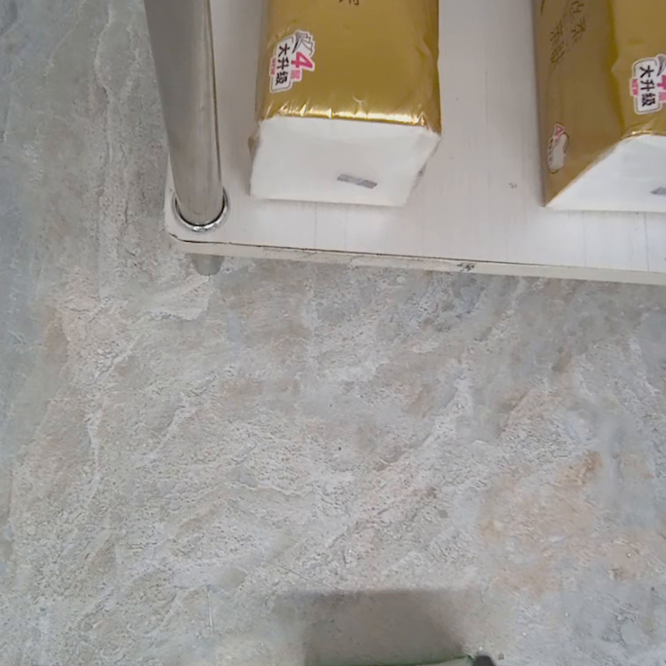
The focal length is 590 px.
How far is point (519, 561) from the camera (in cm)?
34.7
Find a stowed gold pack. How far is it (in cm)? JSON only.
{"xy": [351, 98], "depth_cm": 24.6}
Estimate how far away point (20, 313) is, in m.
0.36
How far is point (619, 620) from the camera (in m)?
0.34
